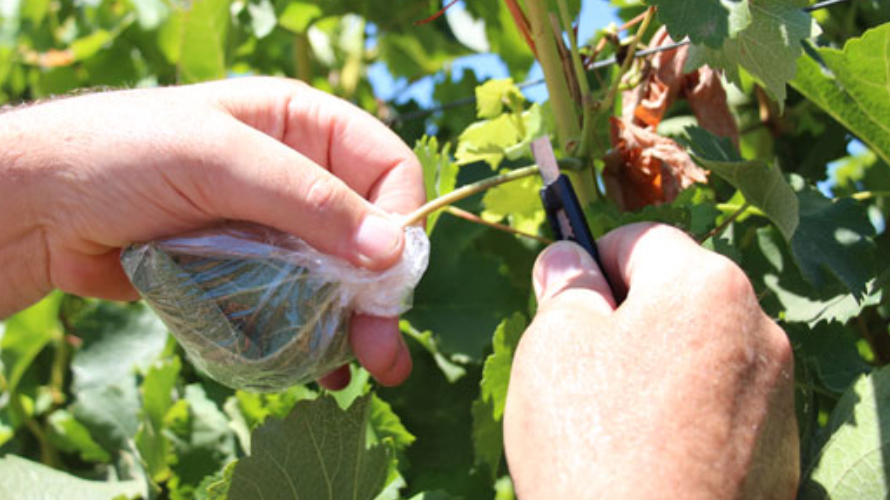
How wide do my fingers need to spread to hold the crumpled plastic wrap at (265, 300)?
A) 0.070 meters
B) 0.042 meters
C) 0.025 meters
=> A
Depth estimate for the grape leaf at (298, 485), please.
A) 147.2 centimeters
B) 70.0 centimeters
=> B
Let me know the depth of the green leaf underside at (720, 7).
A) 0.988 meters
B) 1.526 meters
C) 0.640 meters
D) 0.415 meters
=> C
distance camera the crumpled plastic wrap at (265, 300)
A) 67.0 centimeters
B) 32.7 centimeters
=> A
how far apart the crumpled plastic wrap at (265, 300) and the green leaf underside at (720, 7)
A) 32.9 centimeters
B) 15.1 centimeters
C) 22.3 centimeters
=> C
